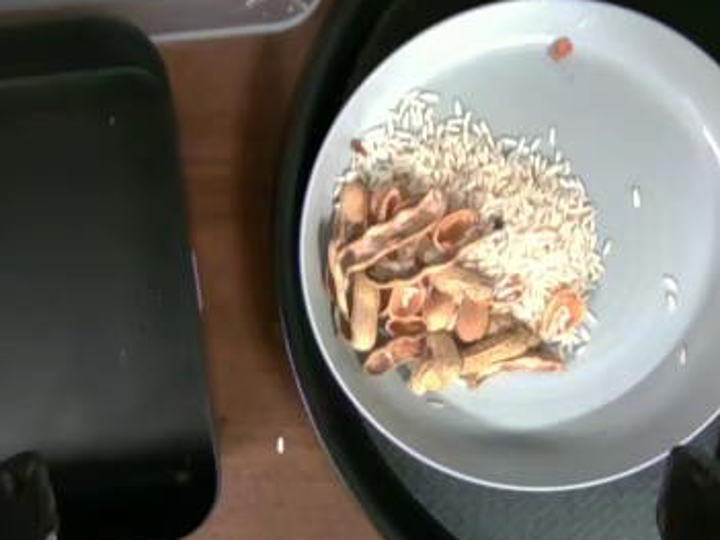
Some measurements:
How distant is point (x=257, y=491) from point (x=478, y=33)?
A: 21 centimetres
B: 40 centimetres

A

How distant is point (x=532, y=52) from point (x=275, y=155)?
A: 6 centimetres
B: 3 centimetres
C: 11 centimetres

C

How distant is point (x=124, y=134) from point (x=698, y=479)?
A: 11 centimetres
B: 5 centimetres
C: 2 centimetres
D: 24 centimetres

D

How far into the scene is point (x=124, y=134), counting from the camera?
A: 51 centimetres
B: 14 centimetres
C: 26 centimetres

C

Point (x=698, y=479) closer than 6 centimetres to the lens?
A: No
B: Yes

A

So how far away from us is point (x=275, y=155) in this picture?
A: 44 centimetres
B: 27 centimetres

B

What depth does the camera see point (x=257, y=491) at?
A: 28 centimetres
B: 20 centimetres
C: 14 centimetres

A

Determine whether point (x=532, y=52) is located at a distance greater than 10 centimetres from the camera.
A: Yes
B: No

A

